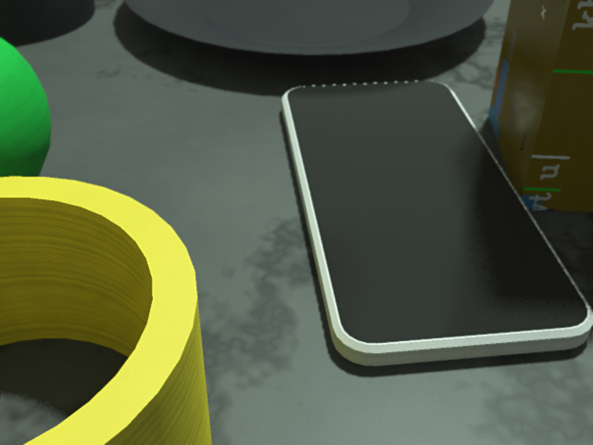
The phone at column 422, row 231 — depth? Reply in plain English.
Somewhere near 8.9 inches.
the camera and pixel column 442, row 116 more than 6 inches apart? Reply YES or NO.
YES
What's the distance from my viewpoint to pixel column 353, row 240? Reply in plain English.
Estimated at 8.7 inches.
